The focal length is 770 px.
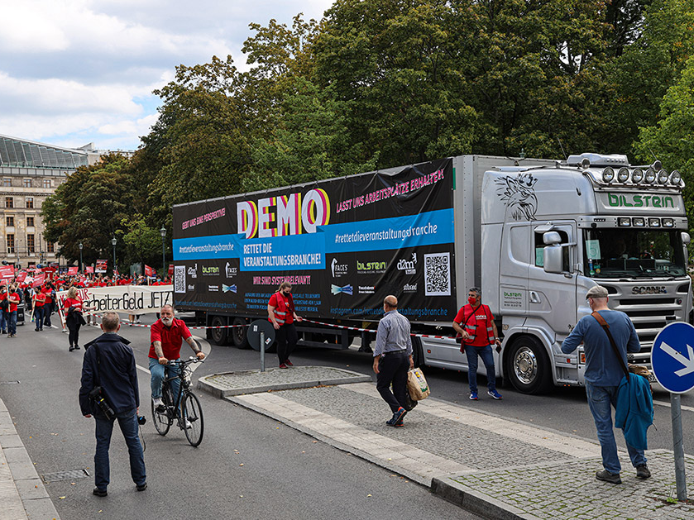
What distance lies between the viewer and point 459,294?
13257mm

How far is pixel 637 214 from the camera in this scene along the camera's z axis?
1200cm

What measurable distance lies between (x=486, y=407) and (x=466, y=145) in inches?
738

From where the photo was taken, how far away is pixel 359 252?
51.6ft

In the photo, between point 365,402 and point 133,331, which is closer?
point 365,402

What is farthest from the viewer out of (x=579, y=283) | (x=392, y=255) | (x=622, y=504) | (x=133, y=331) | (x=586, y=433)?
(x=133, y=331)

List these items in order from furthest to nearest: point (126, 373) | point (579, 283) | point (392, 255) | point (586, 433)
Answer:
1. point (392, 255)
2. point (579, 283)
3. point (586, 433)
4. point (126, 373)

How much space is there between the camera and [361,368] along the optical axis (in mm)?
15989

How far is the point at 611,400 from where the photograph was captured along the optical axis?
6894 mm

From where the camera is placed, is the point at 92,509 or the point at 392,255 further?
the point at 392,255

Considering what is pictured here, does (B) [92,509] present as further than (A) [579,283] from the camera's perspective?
No

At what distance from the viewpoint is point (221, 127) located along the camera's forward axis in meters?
39.7

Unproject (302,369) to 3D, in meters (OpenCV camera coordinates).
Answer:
(-0.86, 2.11, 14.94)

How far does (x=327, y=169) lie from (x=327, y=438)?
2093 cm

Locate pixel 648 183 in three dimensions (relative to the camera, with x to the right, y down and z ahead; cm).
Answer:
(474, -121, 1222)

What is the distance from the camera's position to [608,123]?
3200 centimetres

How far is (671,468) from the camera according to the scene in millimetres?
7092

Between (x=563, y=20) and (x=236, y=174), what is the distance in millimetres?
17867

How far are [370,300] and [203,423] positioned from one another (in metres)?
6.16

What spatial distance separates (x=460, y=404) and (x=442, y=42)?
22161 mm

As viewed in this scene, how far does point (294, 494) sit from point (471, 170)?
7816 mm

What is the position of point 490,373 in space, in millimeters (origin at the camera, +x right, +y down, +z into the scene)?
(2213, 1743, 11901)

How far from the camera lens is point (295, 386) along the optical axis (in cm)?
1296
